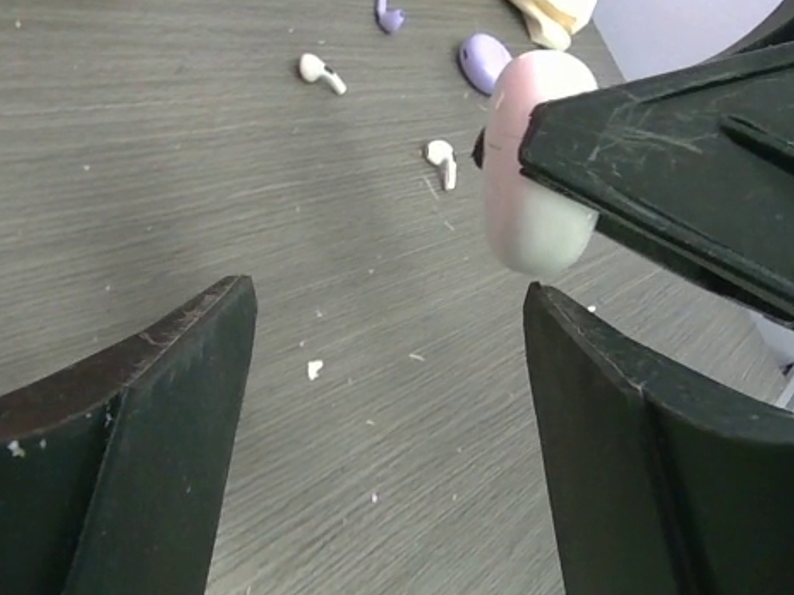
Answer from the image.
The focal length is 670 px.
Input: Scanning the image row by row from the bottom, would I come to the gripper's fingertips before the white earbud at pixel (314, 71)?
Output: yes
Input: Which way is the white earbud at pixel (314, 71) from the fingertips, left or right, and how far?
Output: left 45 mm
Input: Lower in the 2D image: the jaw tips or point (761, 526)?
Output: point (761, 526)
